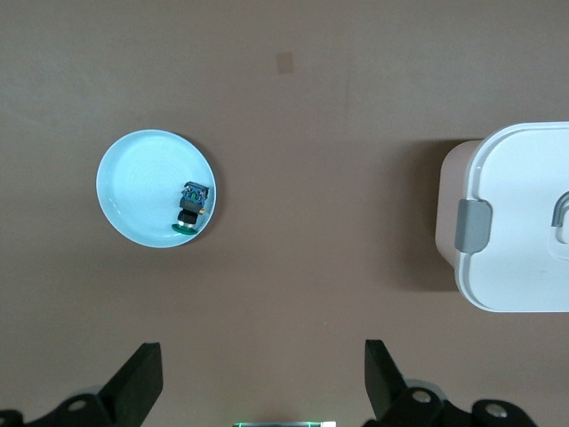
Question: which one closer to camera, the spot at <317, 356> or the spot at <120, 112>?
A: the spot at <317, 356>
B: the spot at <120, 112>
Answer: B: the spot at <120, 112>

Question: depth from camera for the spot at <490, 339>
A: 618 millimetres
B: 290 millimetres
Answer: A: 618 millimetres

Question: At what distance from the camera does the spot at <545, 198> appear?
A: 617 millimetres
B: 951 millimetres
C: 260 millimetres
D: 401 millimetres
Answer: D: 401 millimetres

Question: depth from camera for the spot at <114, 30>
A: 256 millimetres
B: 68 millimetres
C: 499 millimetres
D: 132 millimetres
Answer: C: 499 millimetres

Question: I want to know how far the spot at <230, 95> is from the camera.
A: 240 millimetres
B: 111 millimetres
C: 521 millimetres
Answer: C: 521 millimetres

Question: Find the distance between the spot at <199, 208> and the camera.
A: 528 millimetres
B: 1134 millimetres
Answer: A: 528 millimetres

